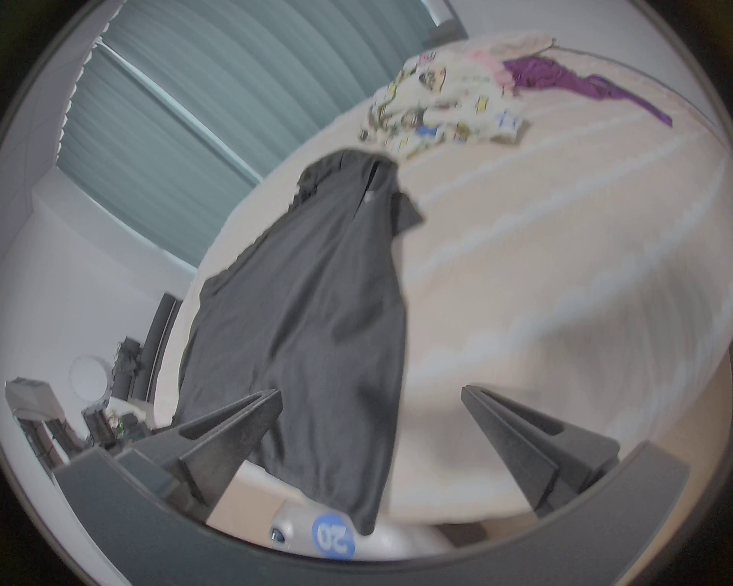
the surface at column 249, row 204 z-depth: 35.7 inches
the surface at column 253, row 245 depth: 15.8 inches
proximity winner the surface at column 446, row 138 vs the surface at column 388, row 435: the surface at column 388, row 435
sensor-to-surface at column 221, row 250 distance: 28.7 inches
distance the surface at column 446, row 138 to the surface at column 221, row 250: 35.3 inches
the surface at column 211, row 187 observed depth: 52.9 inches
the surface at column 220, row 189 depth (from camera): 54.1 inches
